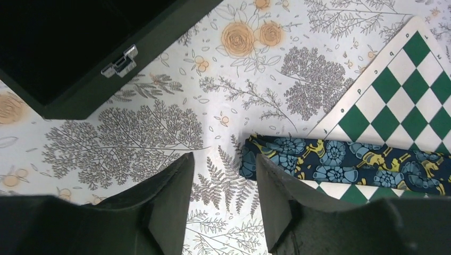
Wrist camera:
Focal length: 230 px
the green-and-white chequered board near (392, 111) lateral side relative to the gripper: right
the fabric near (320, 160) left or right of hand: right
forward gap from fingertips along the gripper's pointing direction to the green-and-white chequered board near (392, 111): 14.1 cm
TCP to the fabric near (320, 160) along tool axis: 6.7 cm
